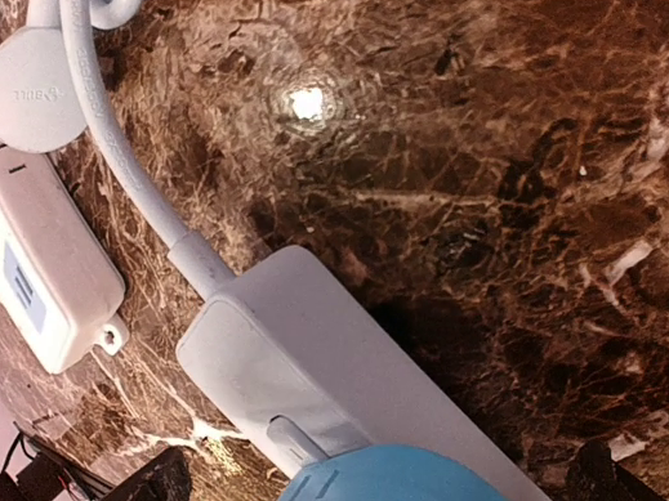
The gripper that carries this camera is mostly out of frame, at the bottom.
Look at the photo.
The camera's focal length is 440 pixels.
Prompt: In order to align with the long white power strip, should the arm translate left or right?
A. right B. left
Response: B. left

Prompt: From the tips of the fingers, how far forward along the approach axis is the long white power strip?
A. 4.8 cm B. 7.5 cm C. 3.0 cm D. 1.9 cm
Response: A. 4.8 cm

